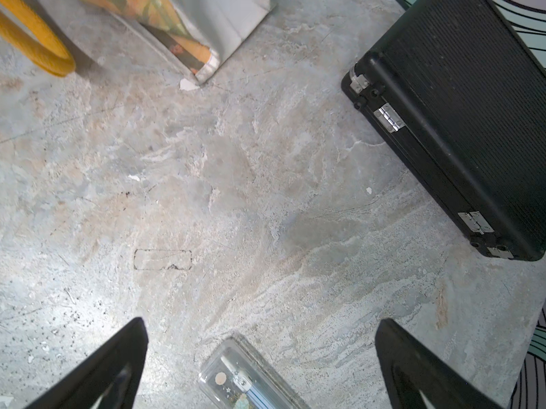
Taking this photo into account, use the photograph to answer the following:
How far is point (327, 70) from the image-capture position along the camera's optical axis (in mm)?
311

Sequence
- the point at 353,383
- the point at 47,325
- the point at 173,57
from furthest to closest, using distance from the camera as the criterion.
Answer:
the point at 353,383 > the point at 173,57 > the point at 47,325

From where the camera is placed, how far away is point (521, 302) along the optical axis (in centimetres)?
36.5

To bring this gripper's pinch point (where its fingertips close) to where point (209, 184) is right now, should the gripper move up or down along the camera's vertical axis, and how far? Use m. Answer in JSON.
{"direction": "up", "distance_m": 0.071}

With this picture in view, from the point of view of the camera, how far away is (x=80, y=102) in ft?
0.725

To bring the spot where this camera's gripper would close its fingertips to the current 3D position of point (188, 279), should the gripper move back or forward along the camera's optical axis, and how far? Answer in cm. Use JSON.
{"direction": "forward", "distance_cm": 13.8}

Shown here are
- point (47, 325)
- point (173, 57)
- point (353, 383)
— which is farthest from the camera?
point (353, 383)

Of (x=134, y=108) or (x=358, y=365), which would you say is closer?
(x=134, y=108)

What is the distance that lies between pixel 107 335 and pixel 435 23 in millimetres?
483

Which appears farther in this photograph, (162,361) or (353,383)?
(353,383)

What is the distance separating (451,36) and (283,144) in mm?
237

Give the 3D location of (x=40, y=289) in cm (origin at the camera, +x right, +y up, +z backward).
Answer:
(-21.2, -7.2, -19.5)

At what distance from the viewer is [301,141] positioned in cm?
29.0

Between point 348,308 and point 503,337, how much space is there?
0.249 metres

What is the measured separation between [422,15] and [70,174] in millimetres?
425

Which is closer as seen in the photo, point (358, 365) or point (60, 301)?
point (60, 301)

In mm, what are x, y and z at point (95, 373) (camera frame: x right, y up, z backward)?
(-54, -47, -66)

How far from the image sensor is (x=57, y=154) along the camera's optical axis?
8.23 inches

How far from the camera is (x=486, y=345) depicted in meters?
0.337

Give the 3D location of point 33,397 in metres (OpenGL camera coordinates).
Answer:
(-0.207, -0.155, -0.185)

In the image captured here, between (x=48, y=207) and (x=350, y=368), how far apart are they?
14.08 inches

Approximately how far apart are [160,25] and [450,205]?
389mm

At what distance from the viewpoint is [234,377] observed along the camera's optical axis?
0.749 feet

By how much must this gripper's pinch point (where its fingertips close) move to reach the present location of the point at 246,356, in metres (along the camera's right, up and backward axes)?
(-0.022, -0.099, -0.146)

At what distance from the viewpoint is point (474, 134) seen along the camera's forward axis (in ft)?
0.933

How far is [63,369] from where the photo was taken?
0.194m

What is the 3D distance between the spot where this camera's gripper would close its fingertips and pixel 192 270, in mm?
162
